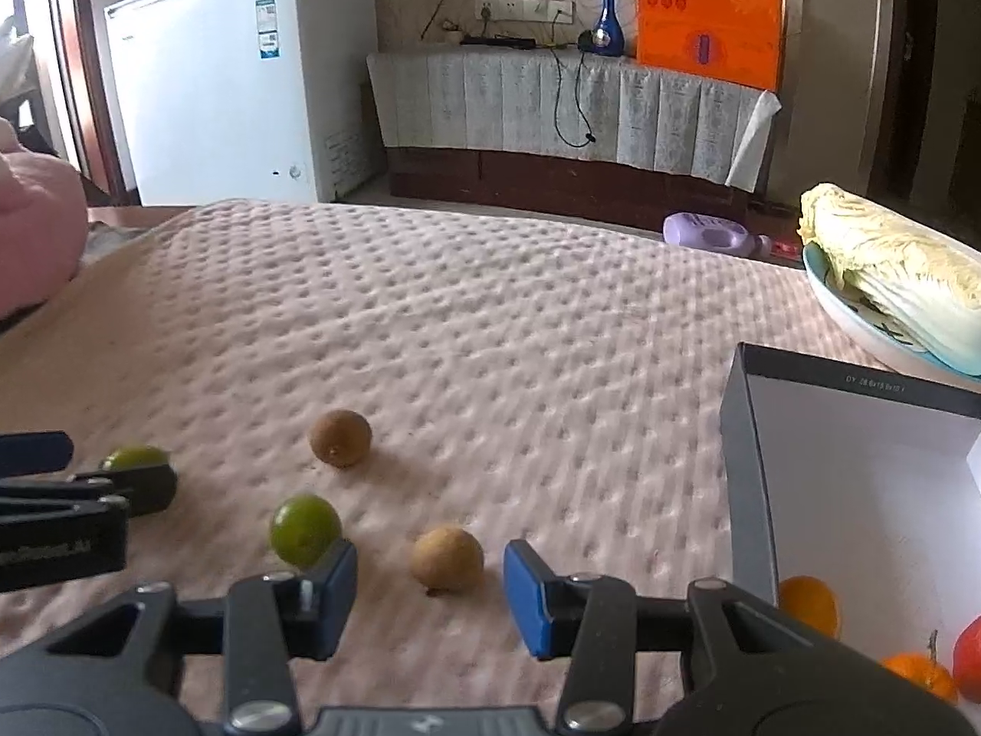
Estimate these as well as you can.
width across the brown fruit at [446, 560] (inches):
1
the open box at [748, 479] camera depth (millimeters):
188
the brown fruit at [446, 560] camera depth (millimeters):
186
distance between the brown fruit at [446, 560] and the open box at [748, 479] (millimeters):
116
